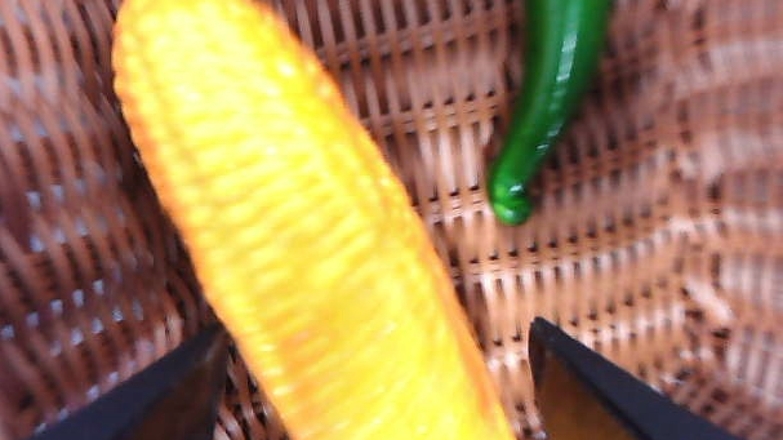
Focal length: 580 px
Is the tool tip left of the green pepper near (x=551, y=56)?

Yes

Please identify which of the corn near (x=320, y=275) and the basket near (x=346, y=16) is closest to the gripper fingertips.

corn

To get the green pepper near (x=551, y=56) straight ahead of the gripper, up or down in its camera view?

up

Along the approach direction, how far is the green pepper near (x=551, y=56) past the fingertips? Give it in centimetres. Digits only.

3.1

